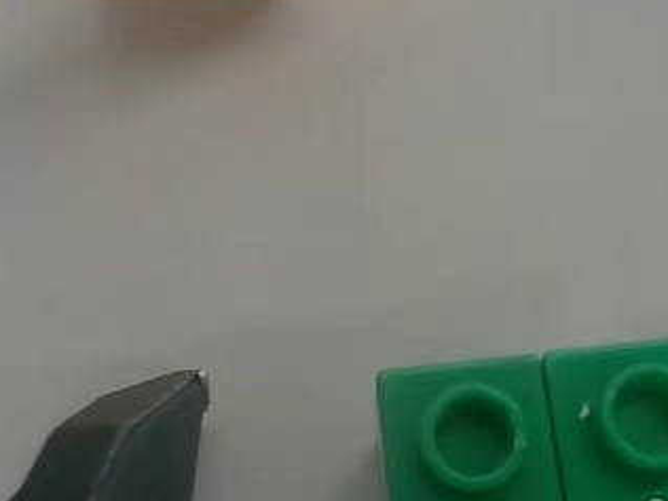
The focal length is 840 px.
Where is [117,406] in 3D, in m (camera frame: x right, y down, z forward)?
(-0.022, 0.016, 0.083)

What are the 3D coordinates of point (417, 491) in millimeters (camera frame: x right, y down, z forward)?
(8, 24, 80)

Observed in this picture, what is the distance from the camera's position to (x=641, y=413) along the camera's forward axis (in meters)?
0.082

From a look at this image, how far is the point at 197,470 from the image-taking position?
0.328ft

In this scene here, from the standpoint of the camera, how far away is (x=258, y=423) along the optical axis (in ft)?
0.337

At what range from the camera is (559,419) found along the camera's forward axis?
81 mm

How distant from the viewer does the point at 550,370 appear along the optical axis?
0.082 metres

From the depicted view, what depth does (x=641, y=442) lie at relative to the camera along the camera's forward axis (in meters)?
0.081

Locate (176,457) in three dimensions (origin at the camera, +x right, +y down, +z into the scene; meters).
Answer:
(-0.017, 0.022, 0.088)

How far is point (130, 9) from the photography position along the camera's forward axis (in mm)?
137

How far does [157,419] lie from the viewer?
8.3cm

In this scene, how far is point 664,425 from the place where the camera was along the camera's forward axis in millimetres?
81
